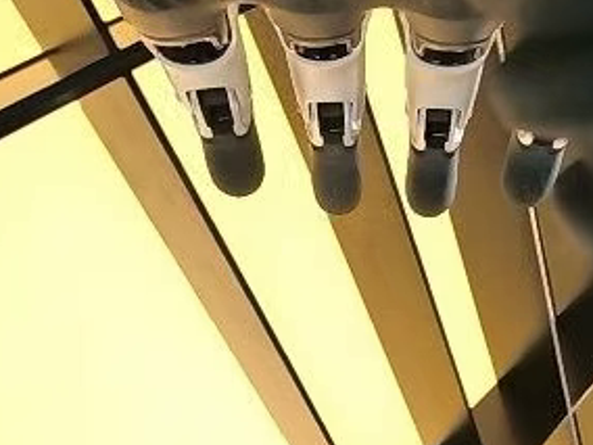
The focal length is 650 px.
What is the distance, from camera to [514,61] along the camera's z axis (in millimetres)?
67

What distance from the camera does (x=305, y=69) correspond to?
0.149 meters

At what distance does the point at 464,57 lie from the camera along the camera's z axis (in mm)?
141

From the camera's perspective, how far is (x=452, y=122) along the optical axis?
16.1 centimetres

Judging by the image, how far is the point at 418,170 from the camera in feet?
0.606

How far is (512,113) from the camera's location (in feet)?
0.232
